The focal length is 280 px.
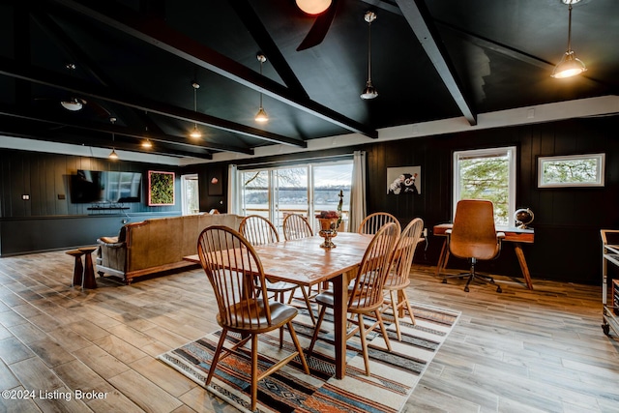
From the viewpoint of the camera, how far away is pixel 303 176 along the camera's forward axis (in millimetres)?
6738

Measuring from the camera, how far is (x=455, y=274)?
444 cm

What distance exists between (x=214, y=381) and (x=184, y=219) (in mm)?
3204

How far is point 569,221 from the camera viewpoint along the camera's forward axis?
393cm

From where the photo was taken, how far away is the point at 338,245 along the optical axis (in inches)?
108

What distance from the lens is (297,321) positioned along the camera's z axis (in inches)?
109

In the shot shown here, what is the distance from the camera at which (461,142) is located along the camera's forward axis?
15.4ft

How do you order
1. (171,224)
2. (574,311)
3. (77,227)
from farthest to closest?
(77,227) → (171,224) → (574,311)

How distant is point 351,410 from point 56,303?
3547 millimetres

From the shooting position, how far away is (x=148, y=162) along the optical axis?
8.53 meters

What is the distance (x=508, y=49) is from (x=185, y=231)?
5.02 meters

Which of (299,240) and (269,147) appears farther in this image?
(269,147)

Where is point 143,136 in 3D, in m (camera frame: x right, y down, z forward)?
(-3.19, -1.34, 5.39)

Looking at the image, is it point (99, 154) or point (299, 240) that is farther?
point (99, 154)

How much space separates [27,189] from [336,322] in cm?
790

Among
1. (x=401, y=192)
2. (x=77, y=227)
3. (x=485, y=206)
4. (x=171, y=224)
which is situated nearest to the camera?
(x=485, y=206)

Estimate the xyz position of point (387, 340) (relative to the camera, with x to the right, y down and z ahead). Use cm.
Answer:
(59, 103, 214)

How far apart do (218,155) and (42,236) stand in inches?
178

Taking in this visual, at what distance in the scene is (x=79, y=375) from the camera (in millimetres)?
1887

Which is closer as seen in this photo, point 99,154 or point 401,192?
point 401,192

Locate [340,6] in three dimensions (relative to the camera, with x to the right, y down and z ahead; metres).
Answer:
(0.34, -2.15, 3.00)

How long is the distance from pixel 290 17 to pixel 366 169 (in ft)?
10.2

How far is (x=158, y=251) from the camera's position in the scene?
4.27m
